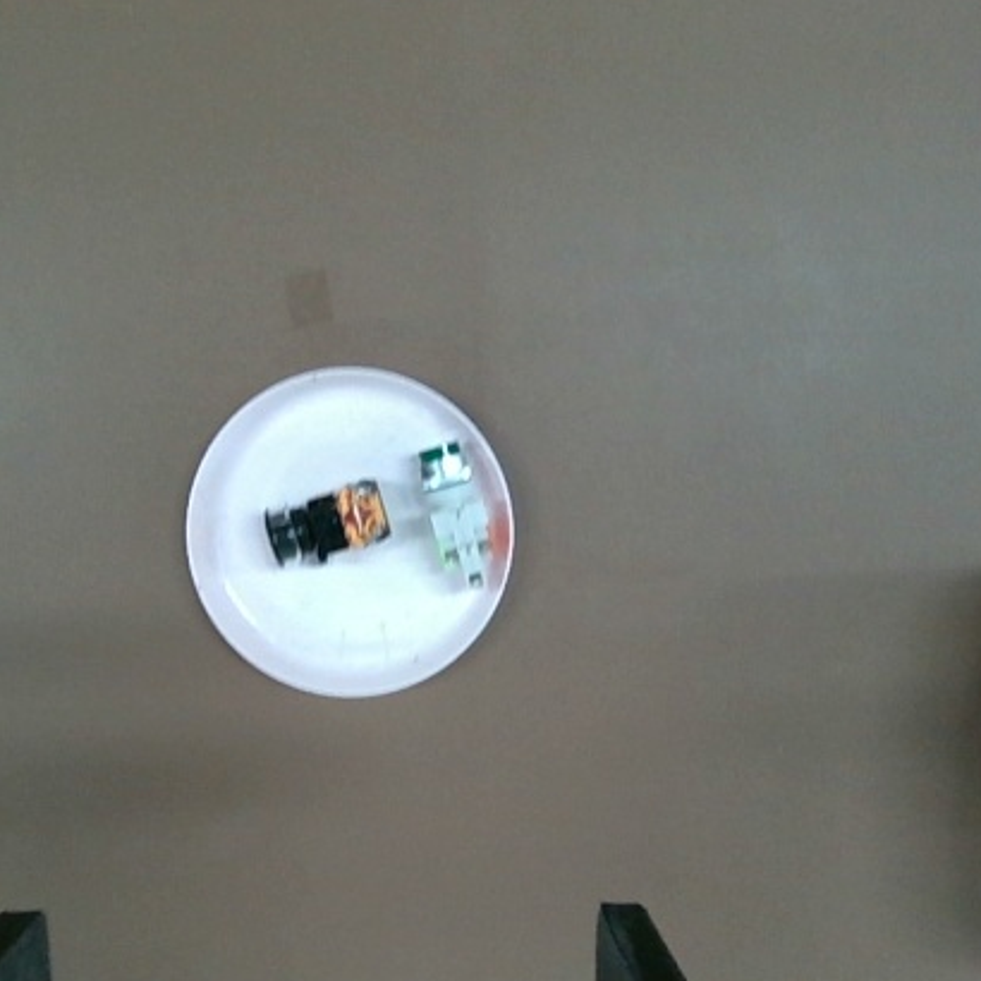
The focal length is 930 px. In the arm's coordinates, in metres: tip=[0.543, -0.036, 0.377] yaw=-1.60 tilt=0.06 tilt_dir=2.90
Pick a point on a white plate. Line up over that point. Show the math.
White plate: pixel (362, 625)
Going straight down, the gripper lands at: (379, 585)
Offset right in the image ≈ -0.010 m
Offset up in the image ≈ -0.024 m
Image right, in the arm's axes = (cos(yaw), sin(yaw)) = (cos(-1.60), sin(-1.60)) = (-0.029, -1.000)
Image up, in the arm's axes = (-sin(yaw), cos(yaw)) = (1.000, -0.029)
Move = offset right × image right + offset up × image up = -0.010 × (-0.029, -1.000) + (-0.024) × (1.000, -0.029) = (-0.024, 0.011) m
Goal = tip + move = (0.543, -0.036) + (-0.024, 0.011) = (0.519, -0.025) m
Length of the move = √((-0.024)² + 0.011²) = 0.026 m
Lined up to begin with (within 0.02 m)? 0.026 ≥ 0.02, so no
